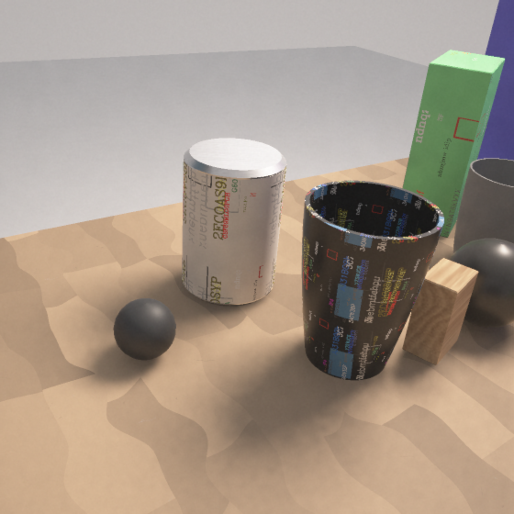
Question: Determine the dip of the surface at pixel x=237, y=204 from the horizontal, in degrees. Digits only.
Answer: 90

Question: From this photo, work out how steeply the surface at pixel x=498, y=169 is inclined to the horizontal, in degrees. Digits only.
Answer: 90

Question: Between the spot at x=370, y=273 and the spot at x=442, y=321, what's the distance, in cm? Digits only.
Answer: 8.9

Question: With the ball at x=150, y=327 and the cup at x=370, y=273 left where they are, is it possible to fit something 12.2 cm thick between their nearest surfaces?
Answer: no

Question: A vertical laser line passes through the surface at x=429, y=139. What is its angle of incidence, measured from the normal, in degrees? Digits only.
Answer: 90

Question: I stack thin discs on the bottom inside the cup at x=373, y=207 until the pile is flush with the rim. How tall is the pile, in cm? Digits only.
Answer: 10.5

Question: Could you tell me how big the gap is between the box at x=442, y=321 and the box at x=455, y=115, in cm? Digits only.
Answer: 16.4

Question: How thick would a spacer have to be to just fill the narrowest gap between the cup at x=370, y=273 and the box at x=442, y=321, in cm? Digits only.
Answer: 0.4

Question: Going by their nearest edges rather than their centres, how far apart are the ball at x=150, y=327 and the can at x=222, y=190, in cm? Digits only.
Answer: 4.9

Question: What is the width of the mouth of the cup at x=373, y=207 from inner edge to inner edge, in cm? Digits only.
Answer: 7.7

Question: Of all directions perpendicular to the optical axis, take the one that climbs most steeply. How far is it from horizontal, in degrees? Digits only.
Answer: 60

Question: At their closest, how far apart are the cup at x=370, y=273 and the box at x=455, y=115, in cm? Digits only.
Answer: 18.4

